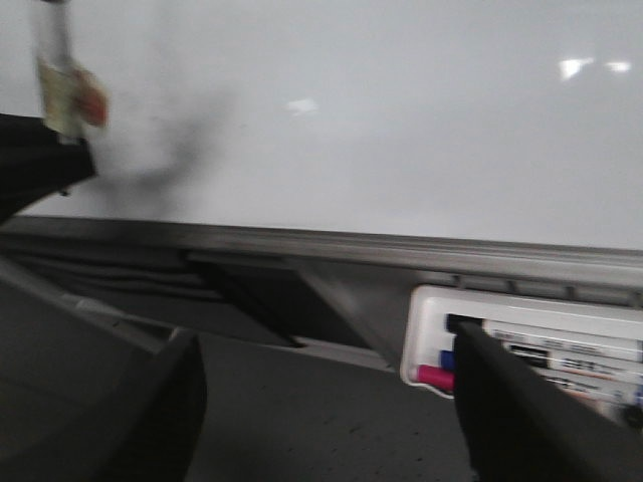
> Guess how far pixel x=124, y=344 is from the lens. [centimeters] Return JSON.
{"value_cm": 132.0}
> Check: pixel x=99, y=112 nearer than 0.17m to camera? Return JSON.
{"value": false}
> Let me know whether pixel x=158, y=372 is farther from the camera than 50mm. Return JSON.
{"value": true}
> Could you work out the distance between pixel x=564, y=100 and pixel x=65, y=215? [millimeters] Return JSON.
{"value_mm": 401}
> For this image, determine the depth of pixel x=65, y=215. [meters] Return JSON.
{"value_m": 0.437}
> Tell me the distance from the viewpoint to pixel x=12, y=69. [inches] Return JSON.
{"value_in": 16.1}
